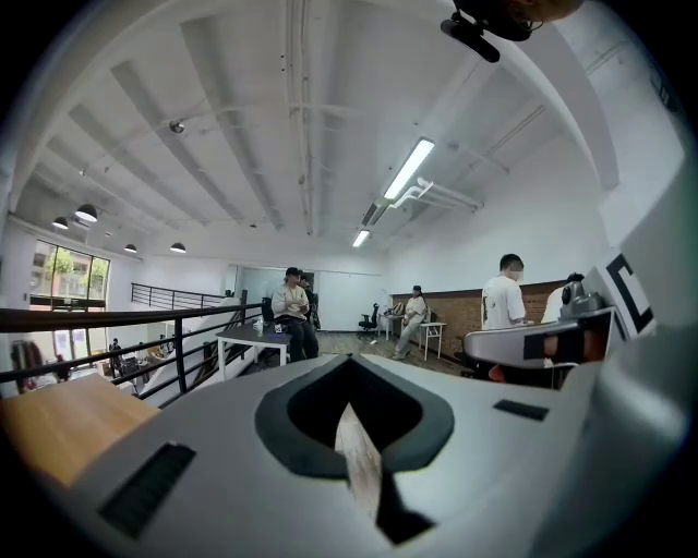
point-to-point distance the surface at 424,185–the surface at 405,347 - 2.91m
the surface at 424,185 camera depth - 1.95m
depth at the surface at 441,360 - 2.85m
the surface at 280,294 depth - 2.14m
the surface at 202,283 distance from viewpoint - 4.32m
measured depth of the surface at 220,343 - 1.39m
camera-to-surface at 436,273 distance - 3.37m
